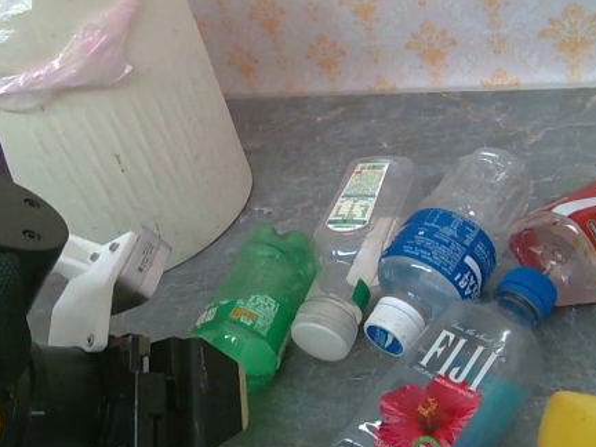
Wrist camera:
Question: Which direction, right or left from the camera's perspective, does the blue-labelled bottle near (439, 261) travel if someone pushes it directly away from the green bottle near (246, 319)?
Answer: right

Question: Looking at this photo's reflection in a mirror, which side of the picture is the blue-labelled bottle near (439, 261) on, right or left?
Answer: left

